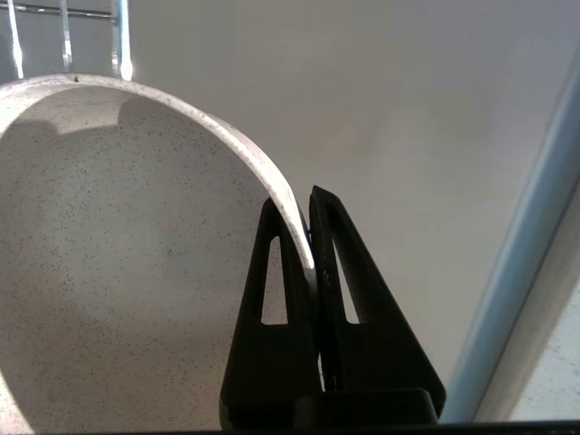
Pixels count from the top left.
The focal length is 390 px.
line length the off-white speckled bowl seen at 69,253 to pixel 97,308 - 1.1 in
pixel 41,335 depth estimate - 6.4 in
camera-to-pixel 176,286 distance - 6.8 in
the off-white speckled bowl seen at 69,253 camera depth - 6.6 in
pixel 54,278 ↔ pixel 151,336 distance - 1.9 in
pixel 128,297 z distance from camera - 6.9 in
